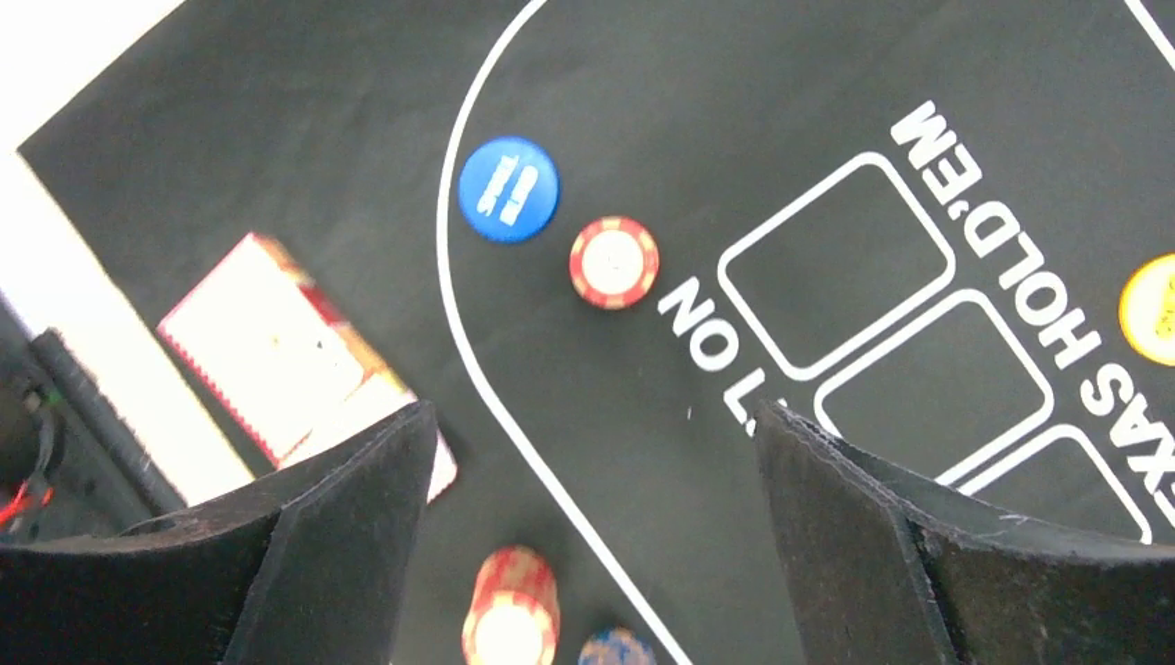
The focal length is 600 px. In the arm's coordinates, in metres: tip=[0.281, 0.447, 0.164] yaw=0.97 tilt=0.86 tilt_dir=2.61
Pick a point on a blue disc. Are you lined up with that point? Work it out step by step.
Blue disc: pixel (507, 186)
Going straight down, the gripper lands at: (616, 405)
Offset right in the image ≈ -0.052 m
Offset up in the image ≈ 0.105 m
Image right, in the arm's axes = (cos(yaw), sin(yaw)) = (cos(0.97), sin(0.97)) = (0.565, 0.825)
Image up, in the arm's axes = (-sin(yaw), cos(yaw)) = (-0.825, 0.565)
Move = offset right * image right + offset up * image up = -0.052 * (0.565, 0.825) + 0.105 * (-0.825, 0.565) = (-0.116, 0.016) m
Target = tip + move = (0.281, 0.447) + (-0.116, 0.016) = (0.165, 0.463) m
Distance to move = sqrt((-0.116)^2 + 0.016^2) = 0.117 m
Lined up (within 0.02 m)? 0.117 >= 0.02, so no
